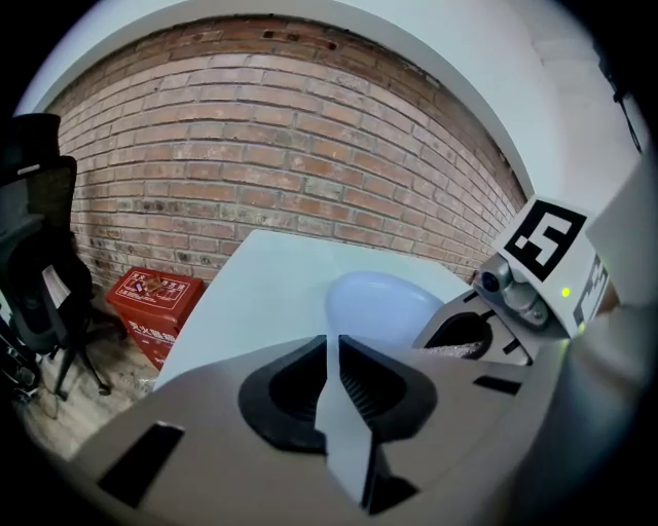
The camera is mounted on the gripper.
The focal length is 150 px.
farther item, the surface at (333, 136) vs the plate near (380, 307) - the surface at (333, 136)
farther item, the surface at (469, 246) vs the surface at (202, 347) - the surface at (469, 246)
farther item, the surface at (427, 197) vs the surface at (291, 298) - the surface at (427, 197)
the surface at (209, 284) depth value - 489mm
